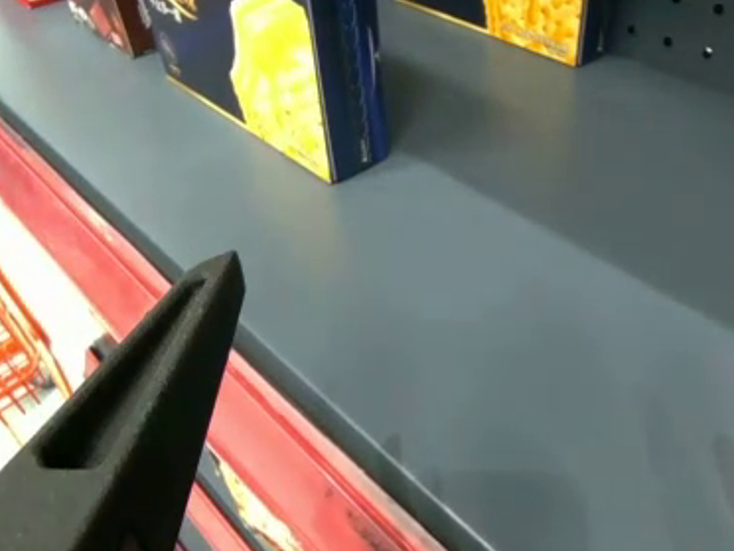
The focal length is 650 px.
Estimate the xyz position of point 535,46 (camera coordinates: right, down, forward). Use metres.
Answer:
(0.114, -0.154, 0.427)

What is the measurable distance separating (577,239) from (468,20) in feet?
0.85

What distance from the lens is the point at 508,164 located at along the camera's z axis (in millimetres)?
309

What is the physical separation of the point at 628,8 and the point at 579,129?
0.14 meters

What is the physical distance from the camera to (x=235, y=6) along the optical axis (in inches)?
12.21

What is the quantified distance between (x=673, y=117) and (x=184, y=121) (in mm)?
265

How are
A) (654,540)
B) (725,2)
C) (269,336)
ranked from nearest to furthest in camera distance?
(654,540) < (269,336) < (725,2)

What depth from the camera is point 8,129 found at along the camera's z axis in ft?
1.25

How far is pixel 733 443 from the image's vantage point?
18.8cm

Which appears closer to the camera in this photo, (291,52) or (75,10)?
(291,52)

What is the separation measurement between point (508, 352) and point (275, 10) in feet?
0.58

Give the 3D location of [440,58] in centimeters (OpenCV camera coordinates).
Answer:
(4.7, -13.4, 39.9)

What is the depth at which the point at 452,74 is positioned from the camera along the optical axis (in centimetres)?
38.3

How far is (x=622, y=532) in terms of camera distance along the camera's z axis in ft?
0.57

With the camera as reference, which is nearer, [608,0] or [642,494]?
[642,494]

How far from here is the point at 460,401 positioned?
0.21 m

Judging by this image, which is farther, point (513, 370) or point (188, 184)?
point (188, 184)

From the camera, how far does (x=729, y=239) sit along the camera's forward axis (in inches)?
10.08

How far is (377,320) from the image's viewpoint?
0.24 meters

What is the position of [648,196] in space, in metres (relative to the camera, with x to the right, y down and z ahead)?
(0.129, -0.036, 0.282)

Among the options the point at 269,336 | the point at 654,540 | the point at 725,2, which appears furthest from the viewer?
the point at 725,2

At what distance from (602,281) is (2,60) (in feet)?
1.33

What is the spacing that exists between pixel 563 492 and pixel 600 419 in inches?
1.17
